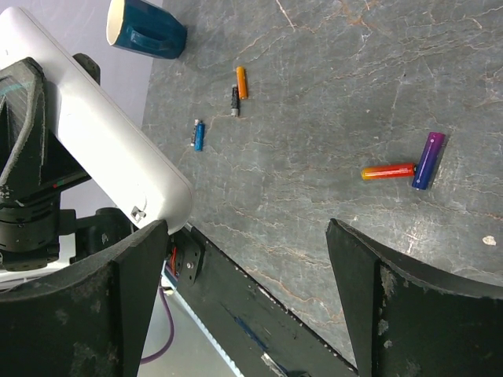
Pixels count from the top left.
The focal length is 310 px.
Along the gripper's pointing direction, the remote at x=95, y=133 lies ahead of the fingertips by 34 mm.
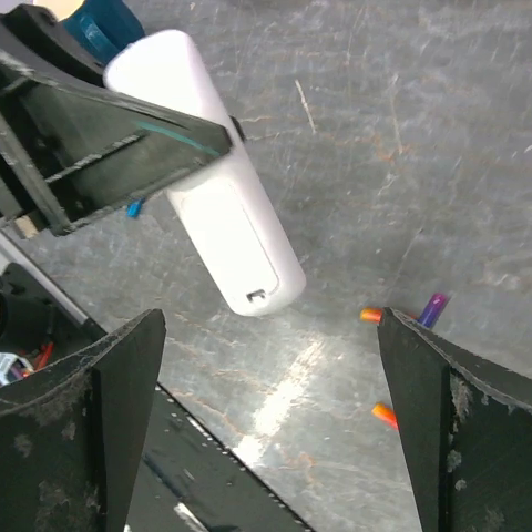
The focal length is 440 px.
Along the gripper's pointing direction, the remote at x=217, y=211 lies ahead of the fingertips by 71 mm.
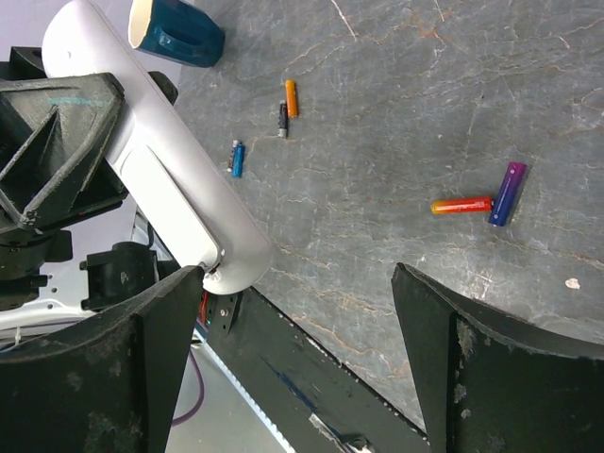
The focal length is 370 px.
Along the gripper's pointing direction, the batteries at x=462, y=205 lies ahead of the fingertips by 96 mm.
